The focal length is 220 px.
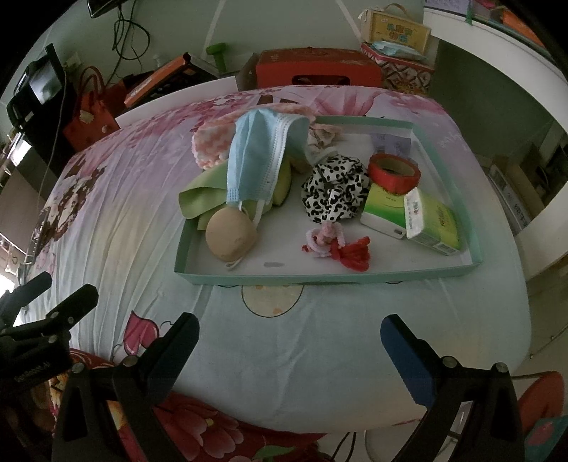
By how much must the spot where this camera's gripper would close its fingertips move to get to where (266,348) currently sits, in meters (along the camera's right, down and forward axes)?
(-0.019, 0.044, 0.039)

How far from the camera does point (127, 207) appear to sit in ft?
0.86

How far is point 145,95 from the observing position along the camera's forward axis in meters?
0.39

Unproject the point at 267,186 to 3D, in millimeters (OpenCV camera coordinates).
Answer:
(-18, -59, 193)

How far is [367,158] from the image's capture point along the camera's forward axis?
0.25 m

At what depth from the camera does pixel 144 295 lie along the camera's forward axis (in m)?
0.20

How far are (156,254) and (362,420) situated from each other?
26.7cm

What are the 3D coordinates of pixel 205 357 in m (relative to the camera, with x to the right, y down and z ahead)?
(-0.072, 0.094, 0.167)

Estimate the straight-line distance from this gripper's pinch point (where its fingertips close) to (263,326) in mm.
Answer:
59

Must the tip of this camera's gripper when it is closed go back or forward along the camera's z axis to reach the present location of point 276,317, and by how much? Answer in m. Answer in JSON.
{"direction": "forward", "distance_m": 0.050}

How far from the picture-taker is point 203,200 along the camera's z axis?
0.20 metres

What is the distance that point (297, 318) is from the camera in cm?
17.7

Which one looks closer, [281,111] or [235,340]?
[235,340]

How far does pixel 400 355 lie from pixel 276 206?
18.5cm

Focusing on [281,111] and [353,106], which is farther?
[353,106]

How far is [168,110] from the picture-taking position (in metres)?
0.42

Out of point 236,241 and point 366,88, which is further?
point 366,88

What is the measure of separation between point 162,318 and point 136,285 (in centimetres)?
5.8

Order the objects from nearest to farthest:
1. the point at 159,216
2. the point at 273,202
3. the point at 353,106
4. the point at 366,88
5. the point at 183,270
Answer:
the point at 183,270 → the point at 273,202 → the point at 159,216 → the point at 353,106 → the point at 366,88

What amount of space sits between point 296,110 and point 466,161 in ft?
0.94

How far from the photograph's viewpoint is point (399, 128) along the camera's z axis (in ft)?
0.84

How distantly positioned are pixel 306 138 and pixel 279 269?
124mm

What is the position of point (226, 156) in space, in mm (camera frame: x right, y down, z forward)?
(-63, -96, 203)

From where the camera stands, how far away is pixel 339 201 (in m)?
0.19

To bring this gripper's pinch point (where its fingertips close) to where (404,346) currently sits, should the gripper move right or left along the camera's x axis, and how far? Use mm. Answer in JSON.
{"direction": "right", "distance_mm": 49}

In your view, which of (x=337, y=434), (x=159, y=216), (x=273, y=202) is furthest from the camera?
(x=159, y=216)

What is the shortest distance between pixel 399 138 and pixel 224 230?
0.26 m
